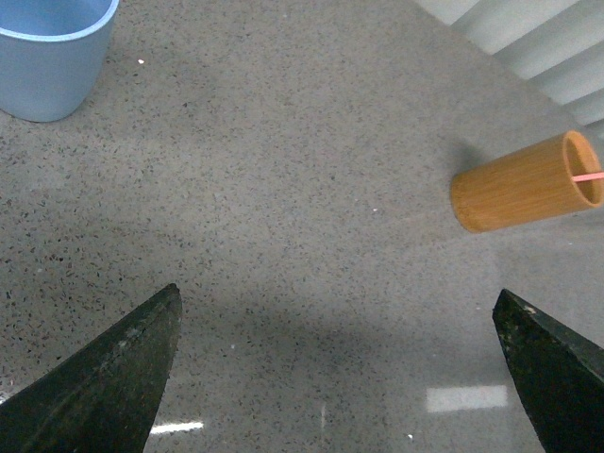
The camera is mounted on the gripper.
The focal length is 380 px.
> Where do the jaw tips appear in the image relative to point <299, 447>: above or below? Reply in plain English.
In the image, the jaw tips are above point <299, 447>.
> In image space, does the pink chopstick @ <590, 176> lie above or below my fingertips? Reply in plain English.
In the image, the pink chopstick @ <590, 176> is above the fingertips.
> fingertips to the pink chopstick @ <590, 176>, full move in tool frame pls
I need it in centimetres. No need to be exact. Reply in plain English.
Using the gripper's own axes, the move from the fingertips to the pink chopstick @ <590, 176> is 28 centimetres to the right, 7 centimetres down and 27 centimetres forward.
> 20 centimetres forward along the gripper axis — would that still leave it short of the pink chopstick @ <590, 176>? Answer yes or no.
Yes.
